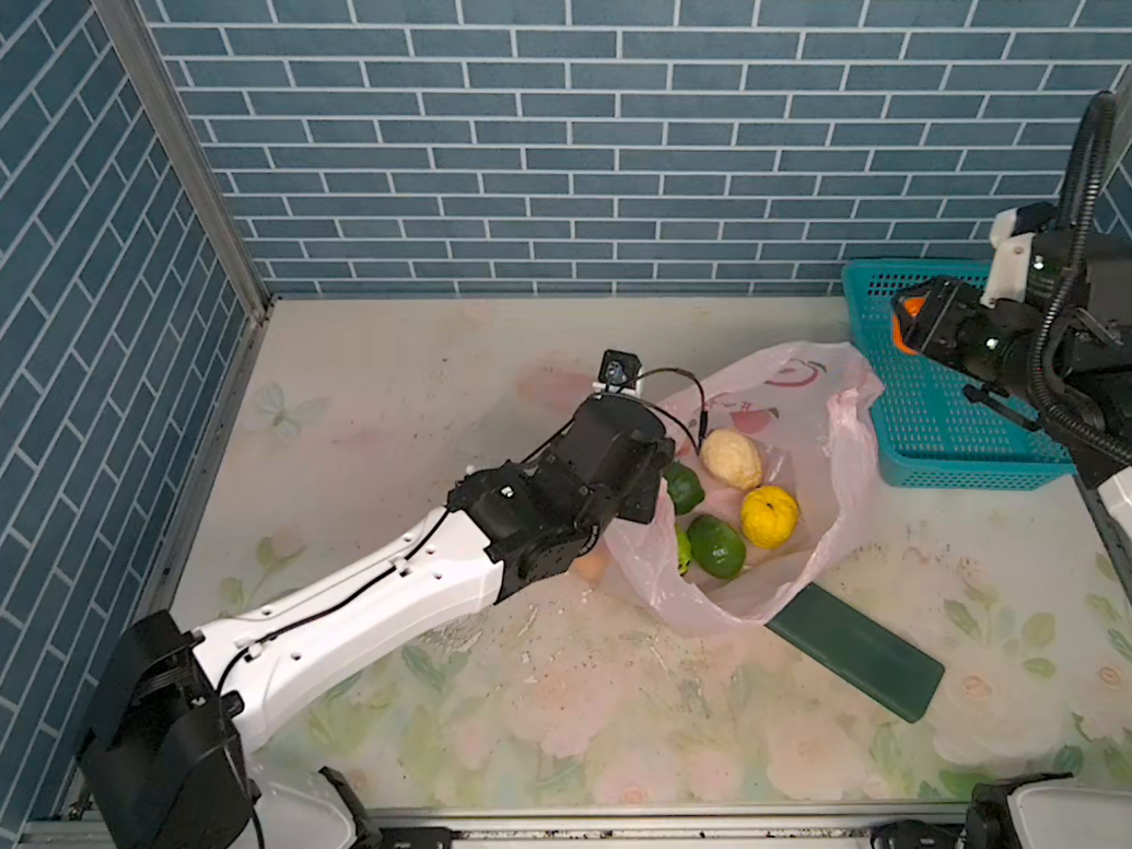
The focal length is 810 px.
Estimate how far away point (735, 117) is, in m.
1.041
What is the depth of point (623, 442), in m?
0.586
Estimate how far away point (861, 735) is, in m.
0.837
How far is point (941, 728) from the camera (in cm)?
84.6
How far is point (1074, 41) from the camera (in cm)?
95.7
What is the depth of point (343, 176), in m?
1.106
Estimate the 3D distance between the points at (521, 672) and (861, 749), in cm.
36.5
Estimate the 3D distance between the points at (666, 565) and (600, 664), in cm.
19.9
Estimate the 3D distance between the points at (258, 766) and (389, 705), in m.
0.341
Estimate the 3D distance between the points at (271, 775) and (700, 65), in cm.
85.6
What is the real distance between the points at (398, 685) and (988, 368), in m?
0.671
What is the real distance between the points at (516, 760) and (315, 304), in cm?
76.2
